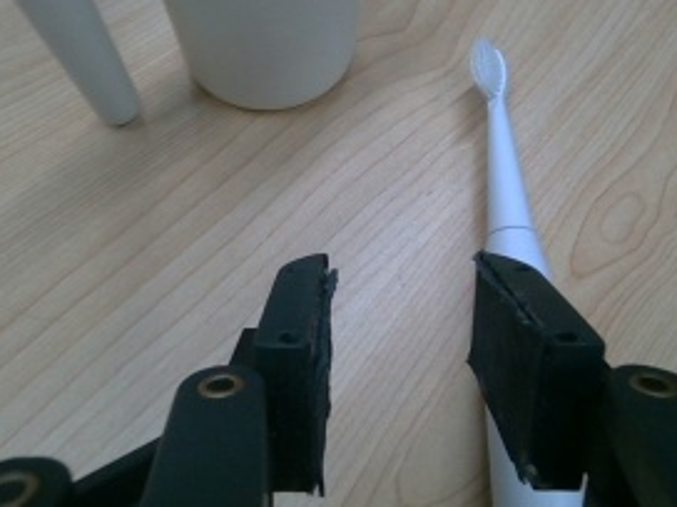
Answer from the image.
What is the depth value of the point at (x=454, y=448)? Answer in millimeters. 166 mm
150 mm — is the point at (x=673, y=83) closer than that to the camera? No
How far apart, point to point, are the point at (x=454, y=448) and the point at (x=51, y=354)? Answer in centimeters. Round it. 13 cm
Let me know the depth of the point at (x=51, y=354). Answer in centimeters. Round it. 18 cm
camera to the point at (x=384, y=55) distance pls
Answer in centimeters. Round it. 23 cm
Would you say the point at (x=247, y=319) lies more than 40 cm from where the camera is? No
